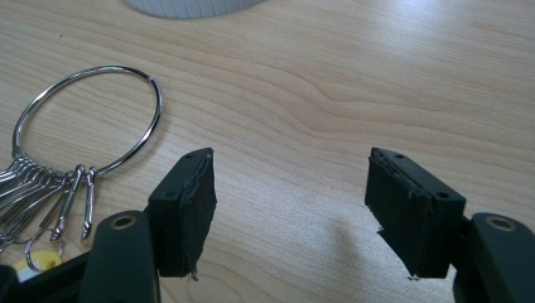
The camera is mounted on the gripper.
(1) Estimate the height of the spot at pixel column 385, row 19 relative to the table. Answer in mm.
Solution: It's 0 mm up.
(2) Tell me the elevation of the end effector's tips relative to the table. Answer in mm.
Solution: The drop is 28 mm.
